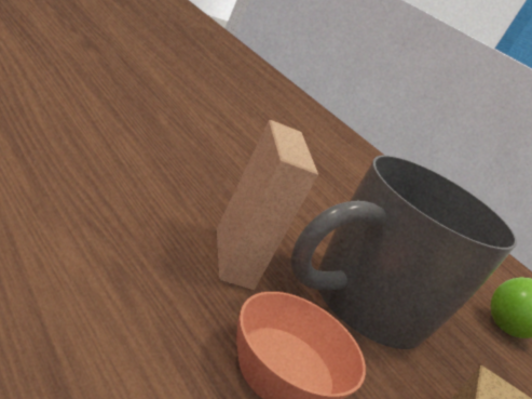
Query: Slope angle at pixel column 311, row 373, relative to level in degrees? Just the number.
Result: 0
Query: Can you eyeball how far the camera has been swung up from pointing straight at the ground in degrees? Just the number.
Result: 66
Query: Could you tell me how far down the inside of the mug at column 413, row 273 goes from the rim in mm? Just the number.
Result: 73
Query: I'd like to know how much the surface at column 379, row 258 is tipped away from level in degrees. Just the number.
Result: 87
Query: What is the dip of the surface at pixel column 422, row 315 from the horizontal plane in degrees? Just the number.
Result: 84
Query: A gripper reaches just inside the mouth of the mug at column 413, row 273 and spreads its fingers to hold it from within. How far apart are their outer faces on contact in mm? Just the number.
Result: 82
